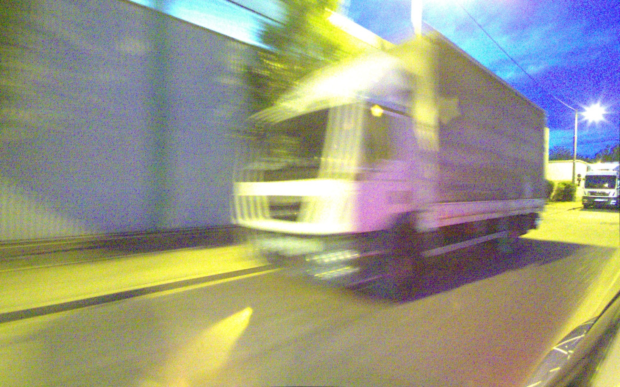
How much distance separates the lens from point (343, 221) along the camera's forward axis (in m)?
3.79

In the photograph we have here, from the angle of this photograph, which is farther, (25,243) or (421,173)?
(25,243)

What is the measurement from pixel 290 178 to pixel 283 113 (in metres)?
1.07

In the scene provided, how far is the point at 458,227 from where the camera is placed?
6785 millimetres

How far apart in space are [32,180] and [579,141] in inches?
1780

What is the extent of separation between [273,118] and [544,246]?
26.7ft

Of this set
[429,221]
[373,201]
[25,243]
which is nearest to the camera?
[373,201]

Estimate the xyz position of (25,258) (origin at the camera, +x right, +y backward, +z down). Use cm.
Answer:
(-506, -578, 120)

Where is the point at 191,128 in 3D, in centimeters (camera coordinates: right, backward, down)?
(-330, -929, -172)

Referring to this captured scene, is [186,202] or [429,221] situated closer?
[429,221]

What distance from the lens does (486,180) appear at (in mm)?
6324

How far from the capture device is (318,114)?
14.9 ft

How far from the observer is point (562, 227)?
13068 mm

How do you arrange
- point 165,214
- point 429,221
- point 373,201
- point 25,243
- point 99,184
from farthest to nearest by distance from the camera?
point 165,214 → point 99,184 → point 25,243 → point 429,221 → point 373,201

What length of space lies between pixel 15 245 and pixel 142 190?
2.73 m

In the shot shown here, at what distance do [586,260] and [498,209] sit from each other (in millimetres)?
2386

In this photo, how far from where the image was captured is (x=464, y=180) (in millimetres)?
5566

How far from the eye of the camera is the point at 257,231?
4.99 meters

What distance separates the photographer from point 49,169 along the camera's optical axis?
283 inches

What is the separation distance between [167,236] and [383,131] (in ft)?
21.3

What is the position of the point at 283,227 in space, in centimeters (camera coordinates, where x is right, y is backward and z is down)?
(-31, -446, 50)

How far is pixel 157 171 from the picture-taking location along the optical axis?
8.56m
